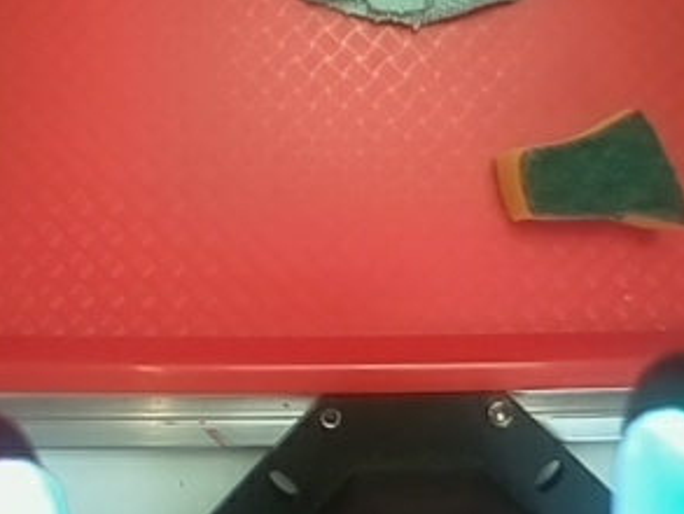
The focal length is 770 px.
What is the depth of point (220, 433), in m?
0.281
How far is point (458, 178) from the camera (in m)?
0.287
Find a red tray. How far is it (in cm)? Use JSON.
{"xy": [342, 328], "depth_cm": 28.4}
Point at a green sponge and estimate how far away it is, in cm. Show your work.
Pixel: (596, 178)
Endpoints: (498, 170), (675, 170)
Apparent span = 675 - 498 = 177 px
Real span: about 6.0 cm
Depth = focal length * real span / apparent span = 770 * 6.0 / 177 = 26.1 cm
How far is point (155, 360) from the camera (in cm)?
27.3
